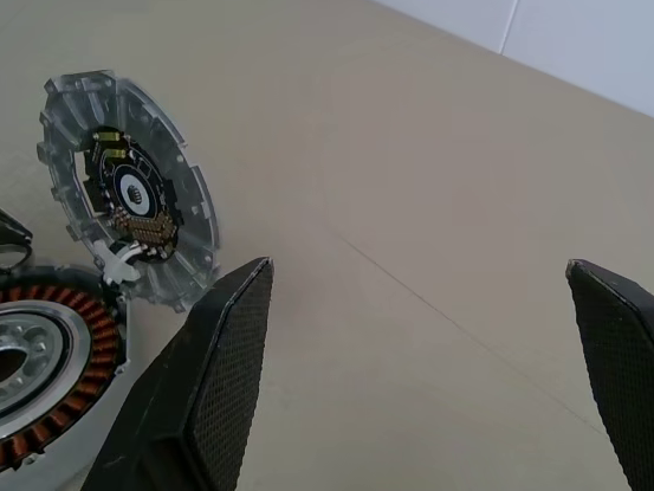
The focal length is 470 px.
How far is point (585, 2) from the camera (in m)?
0.569
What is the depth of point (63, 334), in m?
0.178
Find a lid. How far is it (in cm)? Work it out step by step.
Location: (130, 192)
Opposite edges: (78, 73), (182, 309)
Size in pixels = √((182 - 78)² + (309 - 73)²) = 258 px
True size ≈ 8.8 cm
Distance from the camera = focal length · true size / size in pixels = 470 · 8.8 / 258 = 16.0 cm
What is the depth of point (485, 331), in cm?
23.7
